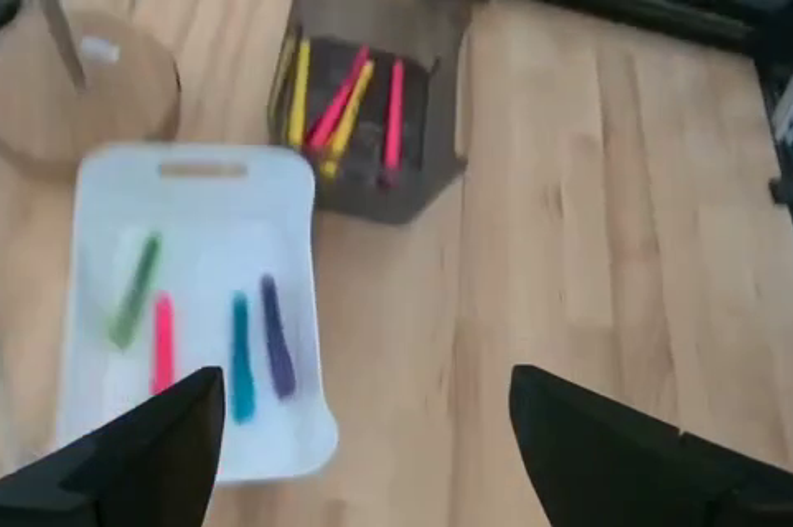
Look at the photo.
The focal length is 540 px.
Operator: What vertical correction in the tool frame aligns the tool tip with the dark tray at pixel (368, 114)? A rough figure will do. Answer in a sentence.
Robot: The gripper's vertical error to the dark tray at pixel (368, 114), expressed in its own frame, is 5cm up.
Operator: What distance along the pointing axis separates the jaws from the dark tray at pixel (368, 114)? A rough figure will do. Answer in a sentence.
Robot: The along-axis distance from the fingertips to the dark tray at pixel (368, 114) works out to 39cm.
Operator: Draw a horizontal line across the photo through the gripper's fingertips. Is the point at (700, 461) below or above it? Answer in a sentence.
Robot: The point at (700, 461) appears below the gripper's fingertips in the photo.
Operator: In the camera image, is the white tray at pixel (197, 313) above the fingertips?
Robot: Yes.
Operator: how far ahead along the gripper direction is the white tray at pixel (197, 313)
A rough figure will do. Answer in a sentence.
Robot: Only counting the approach direction, the white tray at pixel (197, 313) is forward of the fingertip plane by 25cm.
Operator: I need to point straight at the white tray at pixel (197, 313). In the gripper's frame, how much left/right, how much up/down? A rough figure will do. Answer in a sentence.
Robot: The alignment correction needed for the white tray at pixel (197, 313) in the end effector's frame is 10cm left and 8cm down.
